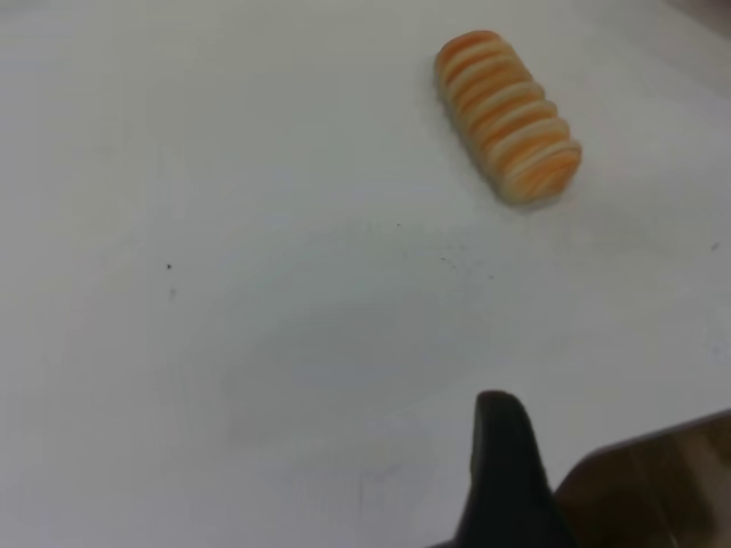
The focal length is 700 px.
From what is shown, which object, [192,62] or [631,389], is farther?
[192,62]

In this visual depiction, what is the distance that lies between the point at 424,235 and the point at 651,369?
6.31 inches

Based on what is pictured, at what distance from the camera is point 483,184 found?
18.88 inches

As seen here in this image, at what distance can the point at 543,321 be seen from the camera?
1.384ft

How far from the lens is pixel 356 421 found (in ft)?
1.308

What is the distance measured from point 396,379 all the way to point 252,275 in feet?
0.395

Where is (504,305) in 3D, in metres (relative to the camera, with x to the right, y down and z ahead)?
(0.080, 0.014, 0.430)

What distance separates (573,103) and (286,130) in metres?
0.211

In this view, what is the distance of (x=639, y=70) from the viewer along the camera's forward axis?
520 millimetres

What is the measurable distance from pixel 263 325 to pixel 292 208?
0.092m

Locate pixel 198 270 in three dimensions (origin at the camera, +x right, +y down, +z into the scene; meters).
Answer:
(-0.116, -0.008, 0.463)

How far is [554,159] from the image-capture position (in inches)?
17.20

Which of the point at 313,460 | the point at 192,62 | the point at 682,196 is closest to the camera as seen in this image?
the point at 313,460

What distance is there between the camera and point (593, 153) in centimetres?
48.4

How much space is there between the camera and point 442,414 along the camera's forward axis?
15.60 inches

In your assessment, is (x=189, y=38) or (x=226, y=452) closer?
(x=226, y=452)

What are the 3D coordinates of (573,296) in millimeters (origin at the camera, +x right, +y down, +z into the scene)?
(123, 9, 429)

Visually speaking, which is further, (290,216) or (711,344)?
(290,216)

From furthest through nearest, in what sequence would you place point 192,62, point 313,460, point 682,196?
point 192,62, point 682,196, point 313,460

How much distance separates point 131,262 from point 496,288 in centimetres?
24.1

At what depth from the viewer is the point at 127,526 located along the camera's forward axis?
1.243 feet

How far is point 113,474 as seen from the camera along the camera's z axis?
39.5cm

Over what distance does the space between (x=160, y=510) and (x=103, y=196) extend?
23.2 centimetres
